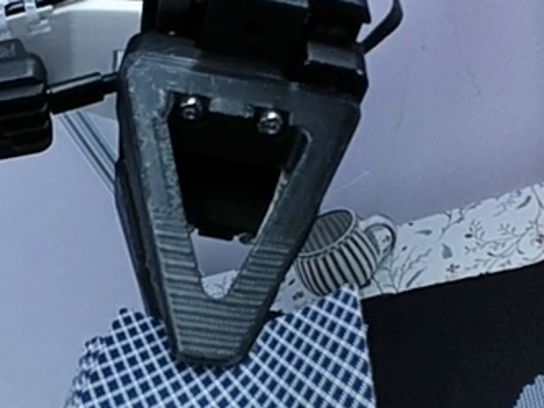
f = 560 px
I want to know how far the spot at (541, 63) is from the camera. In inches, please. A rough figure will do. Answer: Estimated at 24 inches.
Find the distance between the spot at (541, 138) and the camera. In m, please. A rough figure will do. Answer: Depth: 0.66 meters.
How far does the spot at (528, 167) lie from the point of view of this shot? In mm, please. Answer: It's 684 millimeters away.
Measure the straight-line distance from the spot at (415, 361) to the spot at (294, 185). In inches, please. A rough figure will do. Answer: Roughly 16 inches.
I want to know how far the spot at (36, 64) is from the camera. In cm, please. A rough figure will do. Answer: It's about 15 centimeters away.
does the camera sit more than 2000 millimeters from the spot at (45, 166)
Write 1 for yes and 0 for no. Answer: 0
